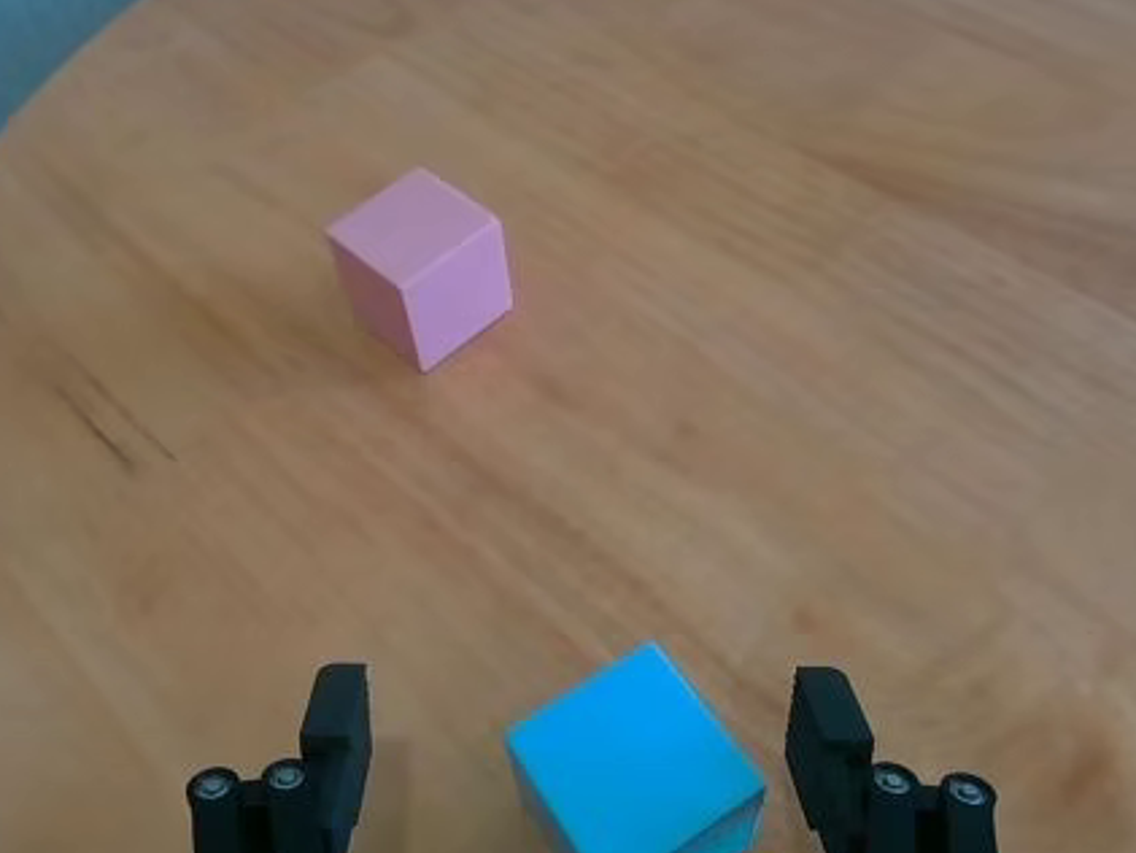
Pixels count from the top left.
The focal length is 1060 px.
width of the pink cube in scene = 4.3 cm
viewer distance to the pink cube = 23.9 cm
